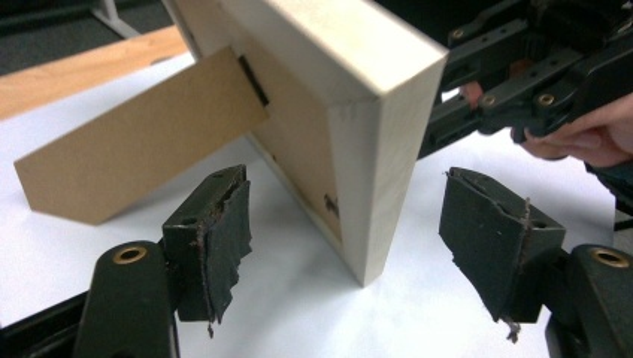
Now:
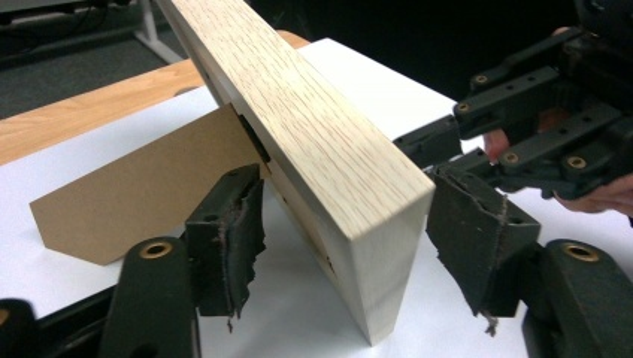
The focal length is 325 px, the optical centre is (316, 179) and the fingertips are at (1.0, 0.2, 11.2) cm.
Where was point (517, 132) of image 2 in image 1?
[490, 83]
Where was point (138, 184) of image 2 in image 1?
[132, 134]
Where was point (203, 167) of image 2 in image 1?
[201, 113]
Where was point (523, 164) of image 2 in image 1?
[499, 106]
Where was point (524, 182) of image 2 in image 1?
[501, 123]
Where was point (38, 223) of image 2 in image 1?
[23, 183]
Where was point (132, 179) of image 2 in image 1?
[125, 130]
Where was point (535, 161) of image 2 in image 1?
[510, 102]
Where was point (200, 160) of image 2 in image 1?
[199, 105]
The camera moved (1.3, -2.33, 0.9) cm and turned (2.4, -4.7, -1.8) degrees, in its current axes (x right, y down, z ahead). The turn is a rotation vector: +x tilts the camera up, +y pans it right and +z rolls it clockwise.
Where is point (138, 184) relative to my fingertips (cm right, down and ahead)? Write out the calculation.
Match in image 1: (132, 134)
Lens distortion: small
With the camera's turn undone = (132, 134) rotated by (-2.4, 4.7, 1.8) degrees = (168, 144)
Parallax in y = 144 − 184 = -40 px
Pixels from centre = 144 − 179 = -35 px
Depth = (focal length × move down − pixels from centre × move ahead) / parallax = (325 × (-2.33) − (-35) × 0.9) / (-40) = (-757.25 − (-31.5)) / (-40) = -725.75 / (-40) = 18.1 cm
Right of the camera = (x − centre x) × depth / focal length = (138 − 316) × 18.1 / 325 = -9.9 cm
Down from the camera = (y − centre y) × depth / focal length = (184 − 179) × 18.1 / 325 = 0.3 cm
Offset = (right, down, depth) − fingertips = (-9.9, 0.3, 18.1) − (1.0, 0.2, 11.2) = (-10.9, 0.1, 6.9) cm
Between the fingers? no
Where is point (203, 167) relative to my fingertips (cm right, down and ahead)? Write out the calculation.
Match in image 1: (201, 113)
Lens distortion: small
With the camera's turn undone = (201, 113) rotated by (-2.4, 4.7, 1.8) degrees = (233, 125)
Parallax in y = 125 − 167 = -42 px
Pixels from centre = 125 − 179 = -54 px
Depth = (focal length × move down − pixels from centre × move ahead) / parallax = (325 × (-2.33) − (-54) × 0.9) / (-42) = (-757.25 − (-48.6)) / (-42) = -708.65 / (-42) = 16.9 cm
Right of the camera = (x − centre x) × depth / focal length = (203 − 316) × 16.9 / 325 = -5.9 cm
Down from the camera = (y − centre y) × depth / focal length = (167 − 179) × 16.9 / 325 = -0.6 cm
Offset = (right, down, depth) − fingertips = (-5.9, -0.6, 16.9) − (1.0, 0.2, 11.2) = (-6.9, -0.8, 5.7) cm
Between the fingers? no
